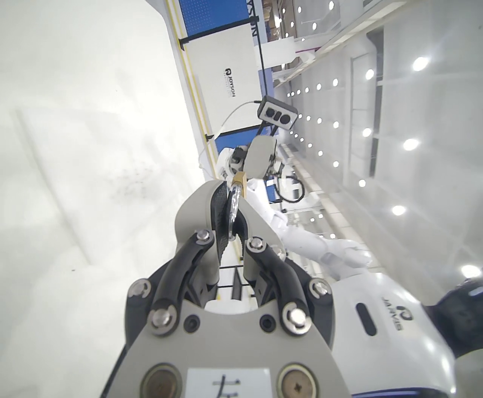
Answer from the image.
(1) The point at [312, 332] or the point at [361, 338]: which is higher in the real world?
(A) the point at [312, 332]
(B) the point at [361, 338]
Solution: B
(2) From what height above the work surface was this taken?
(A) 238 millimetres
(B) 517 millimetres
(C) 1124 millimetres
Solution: A
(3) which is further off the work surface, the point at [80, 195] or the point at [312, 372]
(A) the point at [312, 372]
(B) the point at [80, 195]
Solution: A
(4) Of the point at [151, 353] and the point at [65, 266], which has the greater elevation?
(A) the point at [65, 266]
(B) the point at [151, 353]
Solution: B
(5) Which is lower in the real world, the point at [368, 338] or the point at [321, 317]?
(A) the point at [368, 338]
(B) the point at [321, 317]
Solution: B
